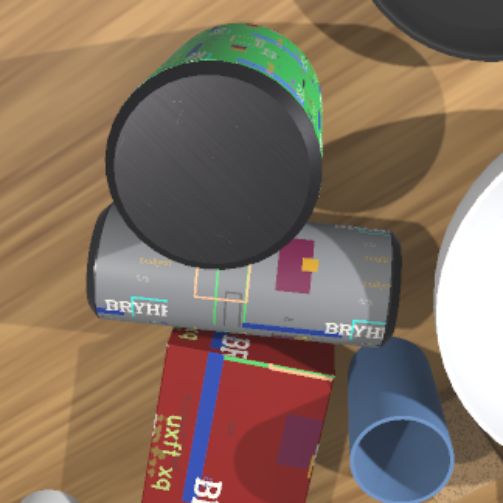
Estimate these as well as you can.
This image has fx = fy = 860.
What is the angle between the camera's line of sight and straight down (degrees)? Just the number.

22

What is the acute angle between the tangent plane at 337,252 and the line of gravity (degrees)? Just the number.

36

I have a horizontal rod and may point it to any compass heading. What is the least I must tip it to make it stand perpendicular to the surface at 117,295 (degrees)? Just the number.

80

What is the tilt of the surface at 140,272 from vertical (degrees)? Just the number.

75

